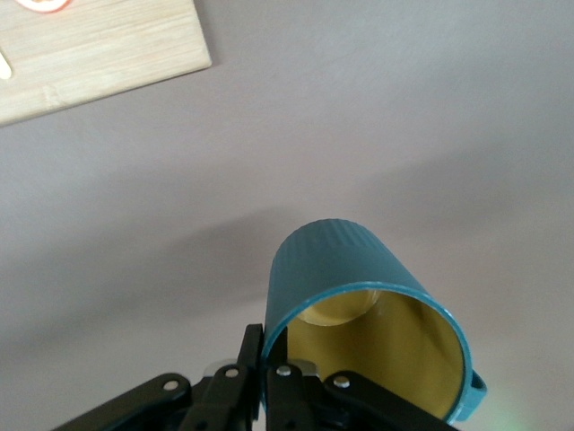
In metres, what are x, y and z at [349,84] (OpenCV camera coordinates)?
(0.057, -0.126, 0.331)

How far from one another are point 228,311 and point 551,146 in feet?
1.286

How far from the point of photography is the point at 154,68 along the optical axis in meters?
0.296

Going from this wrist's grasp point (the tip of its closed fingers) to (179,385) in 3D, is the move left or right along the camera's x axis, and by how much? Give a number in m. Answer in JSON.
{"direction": "left", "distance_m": 0.024}

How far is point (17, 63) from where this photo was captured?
0.932 feet

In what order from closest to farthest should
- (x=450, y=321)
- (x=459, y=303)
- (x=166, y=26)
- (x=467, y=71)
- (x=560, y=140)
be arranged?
(x=450, y=321)
(x=166, y=26)
(x=467, y=71)
(x=560, y=140)
(x=459, y=303)

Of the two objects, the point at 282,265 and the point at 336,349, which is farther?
the point at 336,349

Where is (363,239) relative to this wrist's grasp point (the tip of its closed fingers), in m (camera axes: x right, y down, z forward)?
(0.050, -0.048, 0.017)

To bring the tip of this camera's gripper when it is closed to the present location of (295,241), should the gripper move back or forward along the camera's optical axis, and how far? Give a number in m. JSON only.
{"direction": "forward", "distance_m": 0.029}

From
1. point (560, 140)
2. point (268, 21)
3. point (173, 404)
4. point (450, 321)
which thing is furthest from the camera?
point (560, 140)

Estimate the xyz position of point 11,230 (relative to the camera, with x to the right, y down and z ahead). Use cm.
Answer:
(-27.8, 1.3, 34.4)

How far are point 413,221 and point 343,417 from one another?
11.92 inches

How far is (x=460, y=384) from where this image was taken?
0.145 meters

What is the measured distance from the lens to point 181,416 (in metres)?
0.106

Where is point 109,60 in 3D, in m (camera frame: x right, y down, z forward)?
(-0.152, -0.132, 0.291)

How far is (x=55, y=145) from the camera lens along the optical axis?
0.324m

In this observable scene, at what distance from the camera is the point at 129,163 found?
1.098 ft

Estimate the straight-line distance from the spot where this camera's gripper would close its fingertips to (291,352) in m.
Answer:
0.039

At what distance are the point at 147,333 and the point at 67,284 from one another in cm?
10.0

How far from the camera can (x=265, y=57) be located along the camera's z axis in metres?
0.317

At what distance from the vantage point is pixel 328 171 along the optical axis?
35.4cm

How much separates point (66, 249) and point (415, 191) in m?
0.368

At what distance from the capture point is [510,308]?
1.383 feet

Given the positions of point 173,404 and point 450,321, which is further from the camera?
point 450,321

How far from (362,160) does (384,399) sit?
0.281 m

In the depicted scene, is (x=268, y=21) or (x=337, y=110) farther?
(x=337, y=110)

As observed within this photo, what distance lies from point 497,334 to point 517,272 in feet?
0.281
